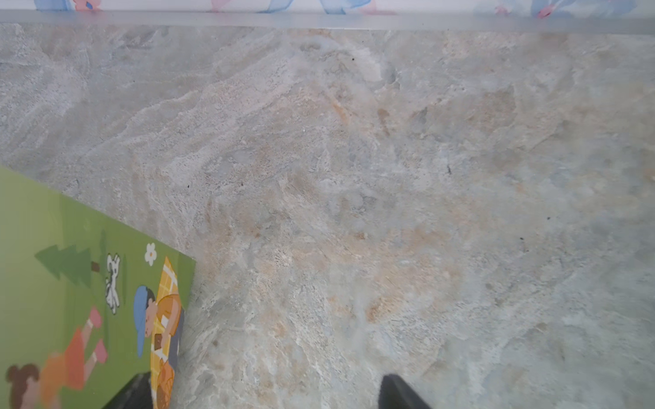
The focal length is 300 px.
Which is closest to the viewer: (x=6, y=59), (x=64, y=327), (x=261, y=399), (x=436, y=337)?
(x=64, y=327)

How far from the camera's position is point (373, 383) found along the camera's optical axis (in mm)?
241

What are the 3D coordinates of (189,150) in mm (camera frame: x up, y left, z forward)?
(52, 140, 283)

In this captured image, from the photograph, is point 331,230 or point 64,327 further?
point 331,230

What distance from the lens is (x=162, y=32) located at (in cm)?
32.6

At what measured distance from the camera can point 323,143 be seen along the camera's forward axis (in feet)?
1.002

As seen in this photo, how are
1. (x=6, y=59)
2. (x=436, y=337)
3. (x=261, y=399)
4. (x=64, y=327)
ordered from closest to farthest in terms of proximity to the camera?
(x=64, y=327) < (x=261, y=399) < (x=436, y=337) < (x=6, y=59)

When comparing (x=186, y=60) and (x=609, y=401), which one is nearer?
(x=609, y=401)

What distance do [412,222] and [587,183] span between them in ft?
0.535

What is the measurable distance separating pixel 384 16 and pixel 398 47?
4.8 cm

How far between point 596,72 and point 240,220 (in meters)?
0.385

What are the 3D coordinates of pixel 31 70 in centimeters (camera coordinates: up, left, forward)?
(14.7, 33.8, 28.8)

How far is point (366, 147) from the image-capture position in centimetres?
31.0

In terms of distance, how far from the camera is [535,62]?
0.368 meters

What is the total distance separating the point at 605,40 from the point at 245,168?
396 millimetres

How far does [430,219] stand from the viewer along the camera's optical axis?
294mm

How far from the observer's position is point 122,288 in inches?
5.23

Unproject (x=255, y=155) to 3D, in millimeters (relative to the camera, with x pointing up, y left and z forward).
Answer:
(45, 73, 291)

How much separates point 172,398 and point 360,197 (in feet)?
0.748

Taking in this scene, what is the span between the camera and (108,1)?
33.8cm

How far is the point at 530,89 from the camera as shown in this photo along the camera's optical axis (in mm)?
356

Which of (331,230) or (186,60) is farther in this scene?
(186,60)

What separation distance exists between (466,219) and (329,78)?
188 millimetres
